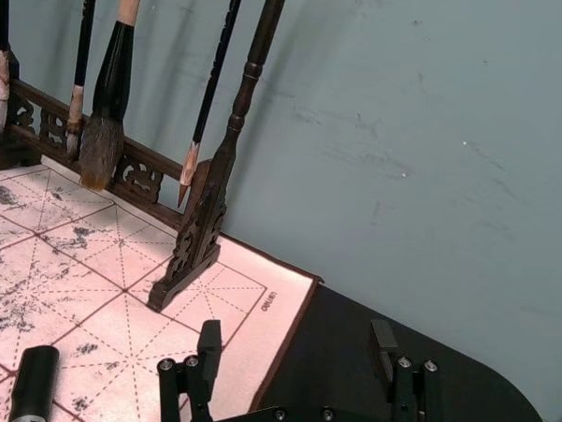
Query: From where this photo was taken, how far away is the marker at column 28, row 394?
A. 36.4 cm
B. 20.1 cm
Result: B
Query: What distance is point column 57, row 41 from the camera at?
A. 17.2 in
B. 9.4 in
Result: A
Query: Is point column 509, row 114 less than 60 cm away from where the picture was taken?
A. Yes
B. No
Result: A
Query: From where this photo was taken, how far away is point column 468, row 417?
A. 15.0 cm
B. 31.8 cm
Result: B
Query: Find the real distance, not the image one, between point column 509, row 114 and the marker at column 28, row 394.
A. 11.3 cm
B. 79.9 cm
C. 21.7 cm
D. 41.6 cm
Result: D
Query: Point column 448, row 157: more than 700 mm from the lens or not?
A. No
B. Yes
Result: A
